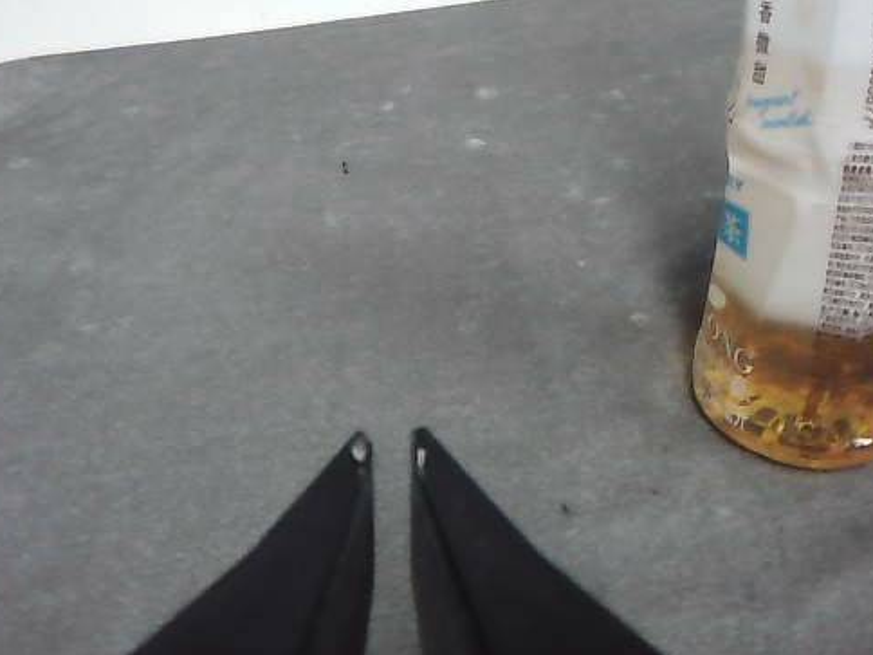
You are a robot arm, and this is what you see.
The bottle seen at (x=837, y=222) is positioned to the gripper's right.
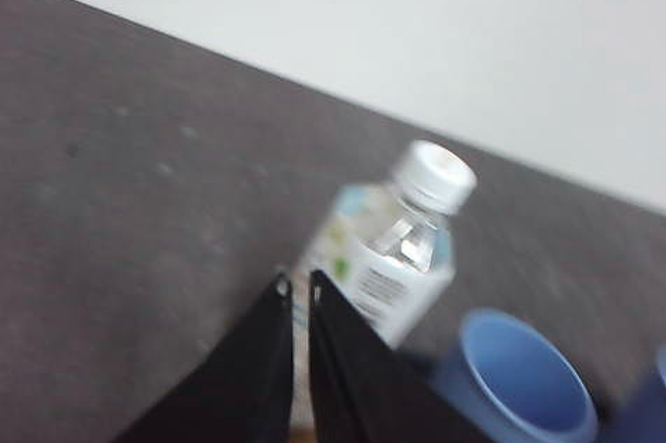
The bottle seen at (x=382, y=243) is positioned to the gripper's right.
